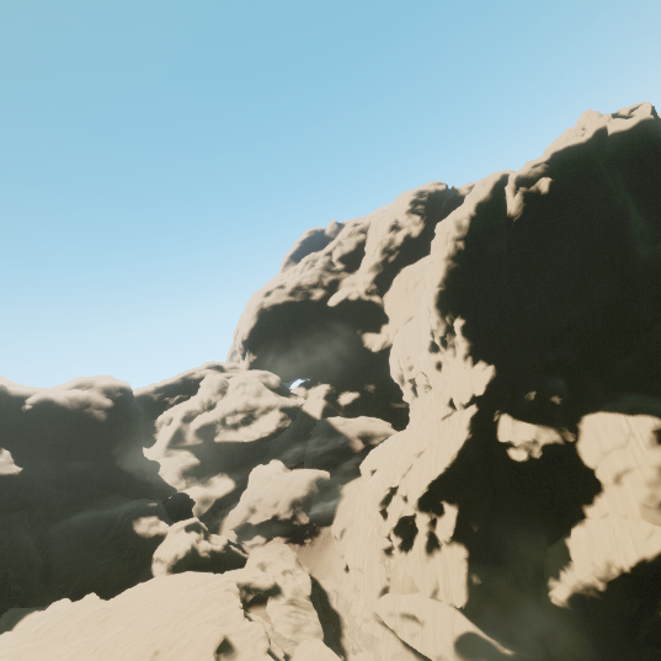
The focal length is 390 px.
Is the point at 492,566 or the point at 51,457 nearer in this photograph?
the point at 492,566

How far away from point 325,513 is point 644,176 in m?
64.0

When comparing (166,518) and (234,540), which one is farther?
(234,540)

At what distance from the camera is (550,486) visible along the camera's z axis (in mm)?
36984

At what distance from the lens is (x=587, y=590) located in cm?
3150

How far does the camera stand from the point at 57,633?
35.2 m

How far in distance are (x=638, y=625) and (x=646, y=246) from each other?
34196 mm

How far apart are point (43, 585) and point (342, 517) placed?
37125 mm

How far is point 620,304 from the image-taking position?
42029mm

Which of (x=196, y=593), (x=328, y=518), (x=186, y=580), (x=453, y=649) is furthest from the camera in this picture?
(x=328, y=518)

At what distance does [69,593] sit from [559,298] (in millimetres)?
63987

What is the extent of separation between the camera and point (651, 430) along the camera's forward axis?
3266 cm

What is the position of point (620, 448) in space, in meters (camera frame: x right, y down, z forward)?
(23.08, 9.34, 33.23)

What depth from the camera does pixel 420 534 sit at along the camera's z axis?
42.1 meters

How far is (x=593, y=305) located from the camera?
4266 centimetres

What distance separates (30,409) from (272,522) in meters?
44.5

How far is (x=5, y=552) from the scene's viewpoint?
4439 centimetres

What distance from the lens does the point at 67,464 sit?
60482mm

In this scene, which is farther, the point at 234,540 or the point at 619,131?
the point at 234,540

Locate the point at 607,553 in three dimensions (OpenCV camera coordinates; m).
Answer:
(20.11, 16.18, 30.66)

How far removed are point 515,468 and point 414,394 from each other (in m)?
30.9

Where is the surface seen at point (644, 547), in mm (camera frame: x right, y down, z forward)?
(22045, 15205, 29770)

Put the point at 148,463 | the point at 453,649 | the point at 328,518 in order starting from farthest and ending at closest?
the point at 148,463 > the point at 328,518 > the point at 453,649
